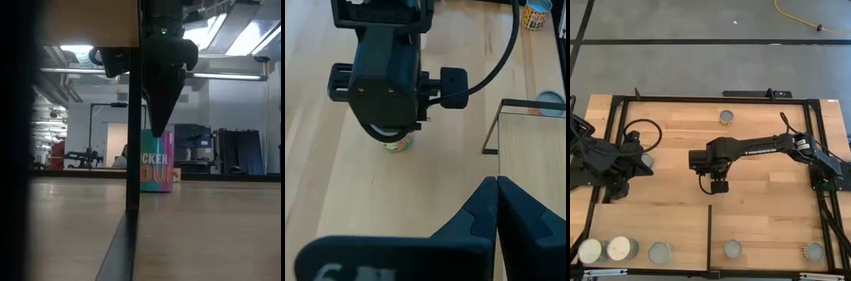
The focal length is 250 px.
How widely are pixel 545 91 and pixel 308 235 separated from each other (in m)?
0.500

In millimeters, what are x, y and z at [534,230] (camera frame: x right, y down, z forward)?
(27, 22, 58)

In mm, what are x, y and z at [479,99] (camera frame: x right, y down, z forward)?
(119, -90, 541)

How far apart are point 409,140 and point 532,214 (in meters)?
0.442

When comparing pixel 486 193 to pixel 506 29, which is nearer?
pixel 486 193

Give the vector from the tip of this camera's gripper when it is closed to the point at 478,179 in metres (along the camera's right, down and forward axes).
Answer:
(0.070, 0.054, 0.361)

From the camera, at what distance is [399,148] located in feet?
1.634

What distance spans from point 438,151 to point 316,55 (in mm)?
352

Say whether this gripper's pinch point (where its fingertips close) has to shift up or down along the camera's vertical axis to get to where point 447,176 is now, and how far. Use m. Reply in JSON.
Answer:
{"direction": "down", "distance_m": 0.048}

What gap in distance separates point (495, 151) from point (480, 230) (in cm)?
44.5

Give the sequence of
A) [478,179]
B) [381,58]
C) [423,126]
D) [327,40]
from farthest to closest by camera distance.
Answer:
[327,40]
[423,126]
[478,179]
[381,58]

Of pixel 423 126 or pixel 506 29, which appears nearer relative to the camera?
pixel 423 126

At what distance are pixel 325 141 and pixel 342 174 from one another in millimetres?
76

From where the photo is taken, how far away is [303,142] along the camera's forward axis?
0.517m

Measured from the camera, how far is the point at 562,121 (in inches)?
13.65

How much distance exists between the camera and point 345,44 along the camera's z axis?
2.026 ft

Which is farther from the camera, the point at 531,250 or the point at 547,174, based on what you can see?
the point at 547,174

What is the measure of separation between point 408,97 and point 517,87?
15.78 inches

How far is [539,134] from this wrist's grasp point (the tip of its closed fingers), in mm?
271

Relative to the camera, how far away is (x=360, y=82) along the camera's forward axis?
214 mm

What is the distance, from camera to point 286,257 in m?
0.433

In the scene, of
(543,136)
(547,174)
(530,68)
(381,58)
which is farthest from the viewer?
(530,68)

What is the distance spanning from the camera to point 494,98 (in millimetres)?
541

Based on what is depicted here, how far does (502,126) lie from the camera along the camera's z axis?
348 millimetres

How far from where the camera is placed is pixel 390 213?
0.451 metres

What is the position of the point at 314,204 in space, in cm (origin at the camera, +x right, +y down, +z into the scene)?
(-18.6, 10.8, 46.6)

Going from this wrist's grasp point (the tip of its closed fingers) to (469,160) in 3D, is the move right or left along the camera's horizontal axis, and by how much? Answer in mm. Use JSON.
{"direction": "right", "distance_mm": 57}
